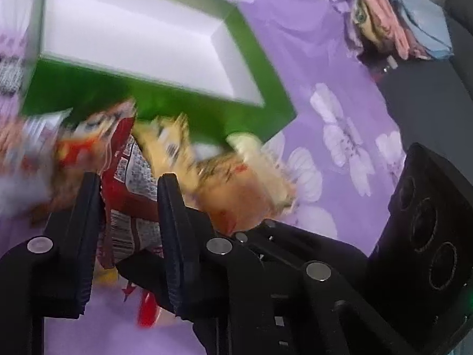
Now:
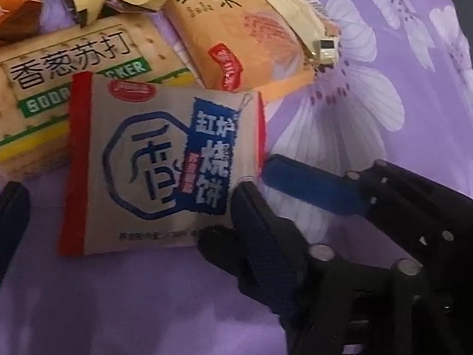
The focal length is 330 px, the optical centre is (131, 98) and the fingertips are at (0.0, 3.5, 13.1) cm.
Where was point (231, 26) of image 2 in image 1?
[230, 196]
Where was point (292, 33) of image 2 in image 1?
[265, 196]
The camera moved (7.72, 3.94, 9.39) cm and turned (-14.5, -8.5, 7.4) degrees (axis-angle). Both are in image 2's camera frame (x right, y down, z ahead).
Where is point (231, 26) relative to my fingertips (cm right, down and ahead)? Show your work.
Same point in image 1: (230, 196)
Lens distortion: too large to triangulate
Depth: about 16.1 cm
Right of the camera: about 5.1 cm
Down from the camera: about -3.6 cm
From the fingertips = (right, down, depth) - fingertips = (5.1, -3.6, 16.1) - (0.0, 3.5, 13.1) = (5.1, -7.1, 3.0) cm
Is that point where the fingertips would close? no
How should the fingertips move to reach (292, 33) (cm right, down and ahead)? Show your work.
Same point in image 1: (265, 196)
Lens distortion: too large to triangulate
Depth: about 17.4 cm
Right of the camera: about 9.4 cm
Down from the camera: about -3.8 cm
From the fingertips = (right, down, depth) - fingertips = (9.4, -3.8, 17.4) - (0.0, 3.5, 13.1) = (9.4, -7.3, 4.3) cm
Is that point where the fingertips would close? no
